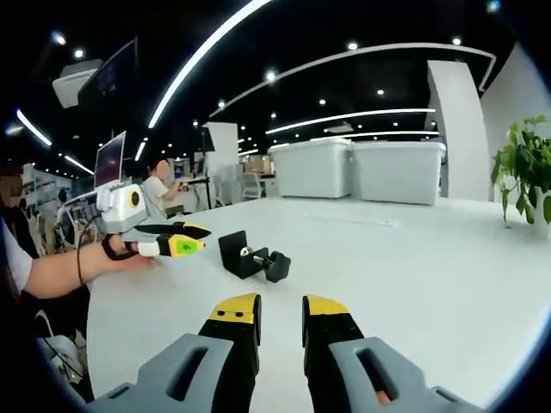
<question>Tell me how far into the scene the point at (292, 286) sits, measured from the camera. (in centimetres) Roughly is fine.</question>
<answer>21</answer>
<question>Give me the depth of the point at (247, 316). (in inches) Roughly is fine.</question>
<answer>3</answer>
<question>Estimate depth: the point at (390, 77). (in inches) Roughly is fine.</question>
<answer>104</answer>
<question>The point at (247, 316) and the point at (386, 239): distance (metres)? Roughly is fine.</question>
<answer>0.33</answer>
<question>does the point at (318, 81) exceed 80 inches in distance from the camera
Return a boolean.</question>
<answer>true</answer>
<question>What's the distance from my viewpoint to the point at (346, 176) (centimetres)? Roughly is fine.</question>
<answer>83</answer>
